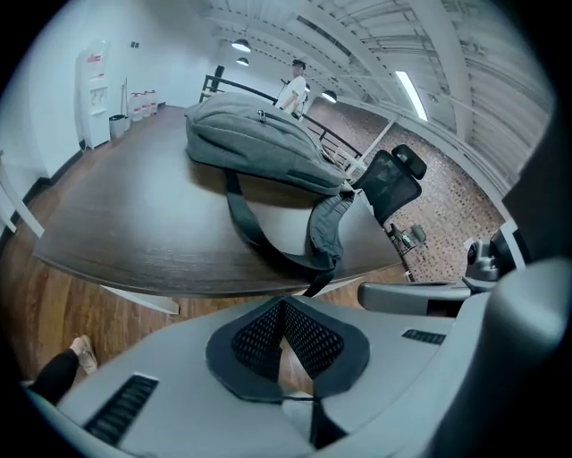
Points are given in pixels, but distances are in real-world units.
distance the spot at (272, 164) and the spot at (335, 253)

~18.4 centimetres

What's the camera depth reading for the bag near (255, 143)?

~19.9 centimetres

what is distance of the spot at (316, 156) to the camera

~26.6 centimetres

How much distance separates the camera from the spot at (202, 271)?

~11.4 centimetres

does the spot at (272, 164) sit closer to the lens than the spot at (335, 253) does

No

Does the spot at (181, 165) sit beyond the 10 centimetres mark from the camera?

Yes

